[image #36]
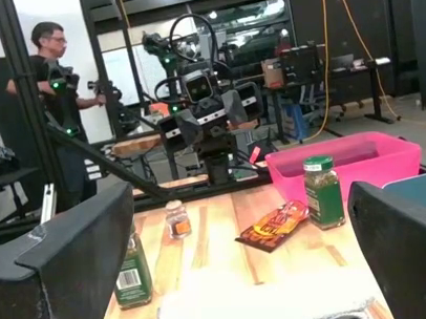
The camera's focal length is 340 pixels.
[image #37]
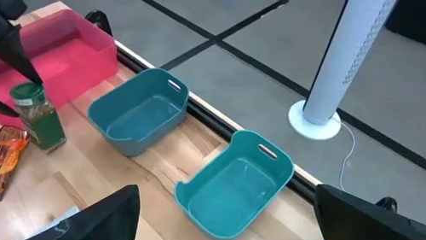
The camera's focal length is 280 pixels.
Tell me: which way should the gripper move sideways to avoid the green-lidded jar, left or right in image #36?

left

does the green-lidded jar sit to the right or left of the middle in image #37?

left

